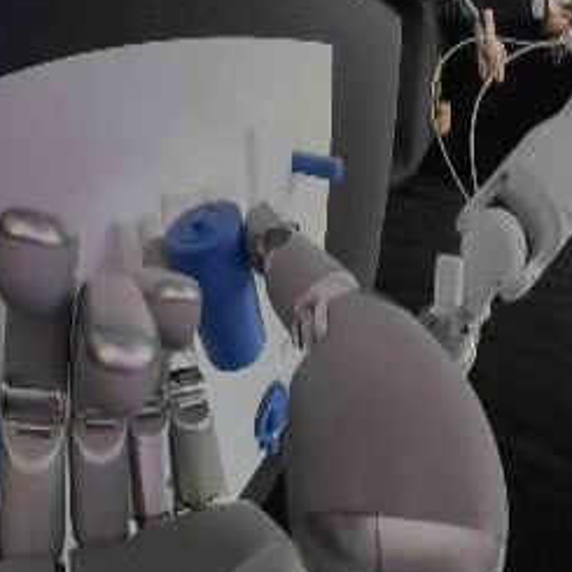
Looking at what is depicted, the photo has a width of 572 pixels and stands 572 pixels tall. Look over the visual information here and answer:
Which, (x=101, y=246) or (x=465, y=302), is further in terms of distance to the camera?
(x=465, y=302)

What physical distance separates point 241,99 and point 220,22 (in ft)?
0.140

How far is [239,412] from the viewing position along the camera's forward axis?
29.5cm

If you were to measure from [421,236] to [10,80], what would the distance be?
215.7cm

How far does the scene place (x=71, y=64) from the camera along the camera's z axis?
96 millimetres

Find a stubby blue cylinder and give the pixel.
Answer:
(218, 286)

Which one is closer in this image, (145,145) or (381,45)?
(145,145)

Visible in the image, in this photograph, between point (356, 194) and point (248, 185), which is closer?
point (248, 185)

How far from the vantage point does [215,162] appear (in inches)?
7.34

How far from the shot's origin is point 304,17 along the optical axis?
24.8 centimetres

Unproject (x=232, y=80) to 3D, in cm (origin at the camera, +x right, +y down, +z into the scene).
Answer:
(-3.0, -10.5, 18.3)

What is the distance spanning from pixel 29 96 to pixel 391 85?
0.632m

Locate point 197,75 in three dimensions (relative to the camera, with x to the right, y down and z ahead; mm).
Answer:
(-46, -95, 157)

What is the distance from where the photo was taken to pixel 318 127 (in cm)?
30.5

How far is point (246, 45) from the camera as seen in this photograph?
18.6cm

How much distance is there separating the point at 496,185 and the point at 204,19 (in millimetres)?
368

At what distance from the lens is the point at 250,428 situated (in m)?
0.329

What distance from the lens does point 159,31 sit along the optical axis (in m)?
0.132
